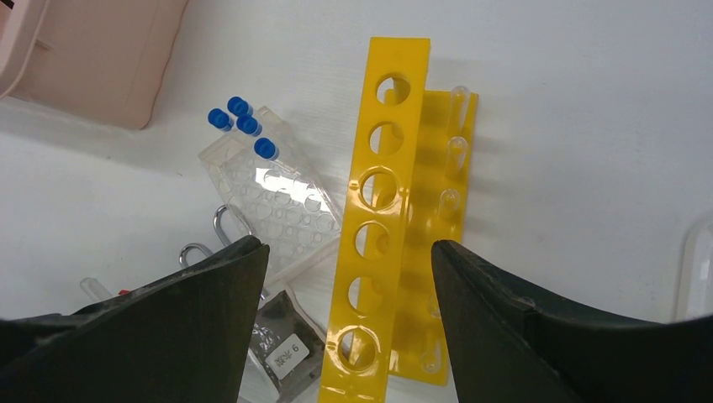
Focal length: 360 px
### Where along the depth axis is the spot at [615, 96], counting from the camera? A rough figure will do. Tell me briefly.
The distance between the lens and the spot at [615, 96] is 28 centimeters.

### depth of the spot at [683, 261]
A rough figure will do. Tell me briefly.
In this image, the depth of the spot at [683, 261] is roughly 26 centimeters.

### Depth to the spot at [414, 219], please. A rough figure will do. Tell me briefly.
Looking through the camera, the spot at [414, 219] is about 29 centimeters away.

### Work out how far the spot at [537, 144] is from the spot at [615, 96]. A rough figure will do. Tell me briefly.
The straight-line distance between the spot at [537, 144] and the spot at [615, 96] is 7 centimeters.

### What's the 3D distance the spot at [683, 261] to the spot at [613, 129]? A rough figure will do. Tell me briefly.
The real-world distance between the spot at [683, 261] and the spot at [613, 129] is approximately 11 centimeters.

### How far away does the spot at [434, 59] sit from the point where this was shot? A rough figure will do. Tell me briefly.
The spot at [434, 59] is at a depth of 32 centimeters.

